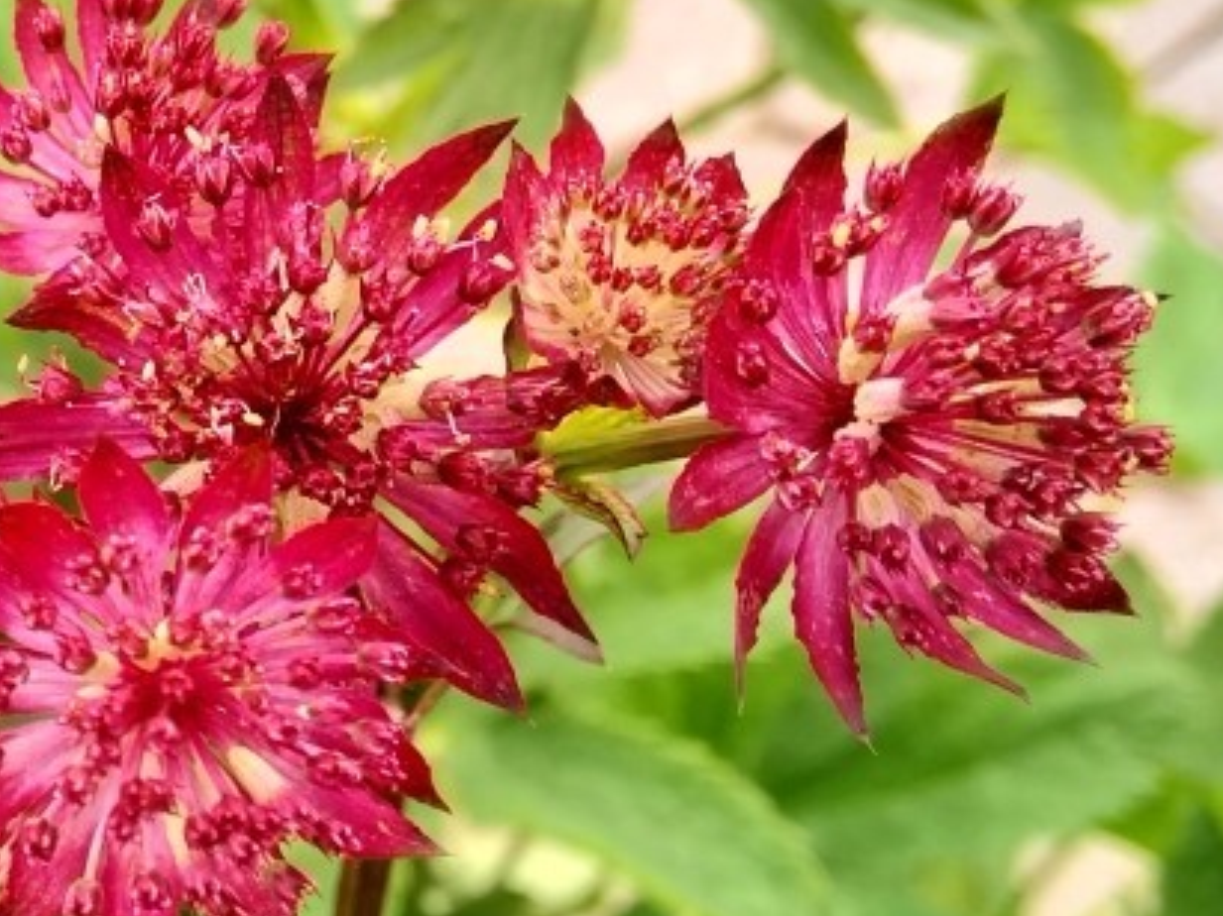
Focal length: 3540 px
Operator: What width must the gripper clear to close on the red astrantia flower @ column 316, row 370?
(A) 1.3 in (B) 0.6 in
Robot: (A)
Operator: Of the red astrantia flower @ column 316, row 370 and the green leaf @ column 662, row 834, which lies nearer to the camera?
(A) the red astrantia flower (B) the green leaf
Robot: (A)
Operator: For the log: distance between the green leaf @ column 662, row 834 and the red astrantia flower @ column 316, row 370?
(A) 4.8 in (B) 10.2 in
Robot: (A)
